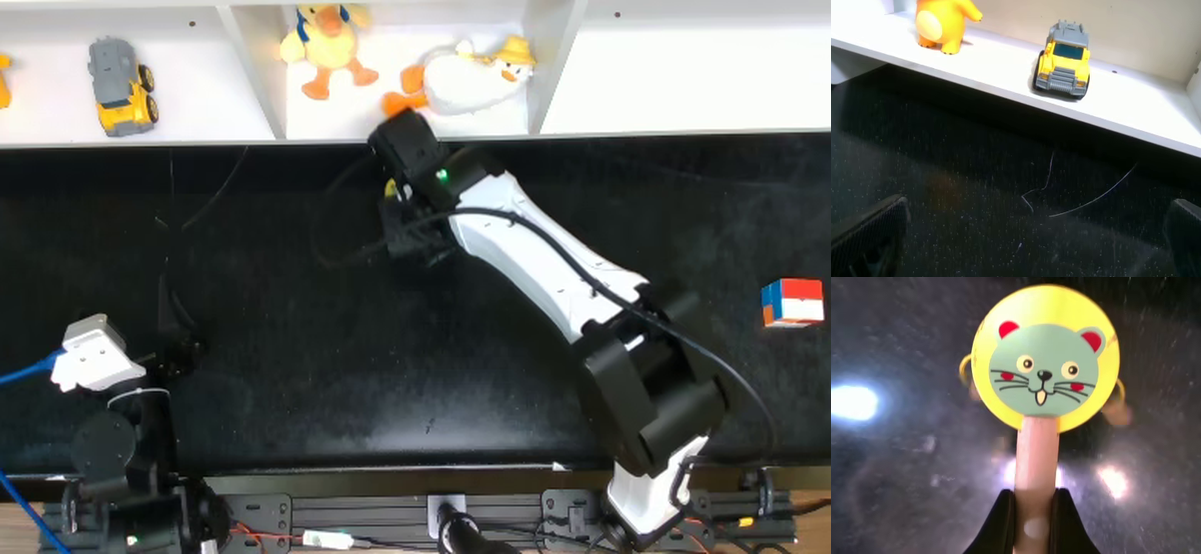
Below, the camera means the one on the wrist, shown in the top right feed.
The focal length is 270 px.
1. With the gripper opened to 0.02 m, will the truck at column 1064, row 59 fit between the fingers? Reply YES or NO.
NO
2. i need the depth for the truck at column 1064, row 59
29.2 cm
